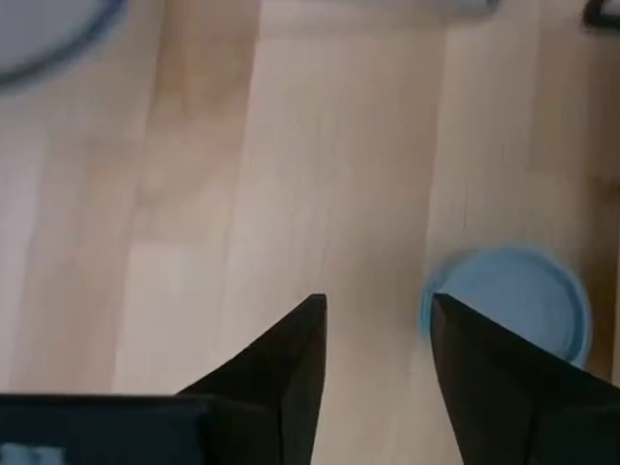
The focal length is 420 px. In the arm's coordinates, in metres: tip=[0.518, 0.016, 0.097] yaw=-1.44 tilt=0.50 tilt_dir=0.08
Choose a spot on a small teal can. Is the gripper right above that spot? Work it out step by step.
Small teal can: at (516, 300)
Going straight down, the gripper lands at: (355, 306)
Gap right in the picture ≈ 0.066 m
Gap up in the picture ≈ 0.002 m
Picture right, in the arm's axes = (cos(yaw), sin(yaw)) = (cos(-1.44), sin(-1.44)) = (0.130, -0.991)
Picture up, in the arm's axes = (-sin(yaw), cos(yaw)) = (0.991, 0.130)
Move = gap right × picture right + gap up × picture up = 0.066 × (0.130, -0.991) + 0.002 × (0.991, 0.130) = (0.011, -0.065) m
New position = tip + move = (0.518, 0.016) + (0.011, -0.065) = (0.529, -0.049) m
Length of the move = √(0.011² + (-0.065)²) = 0.066 m
Lined up (within 0.02 m)? 0.066 ≥ 0.02, so no
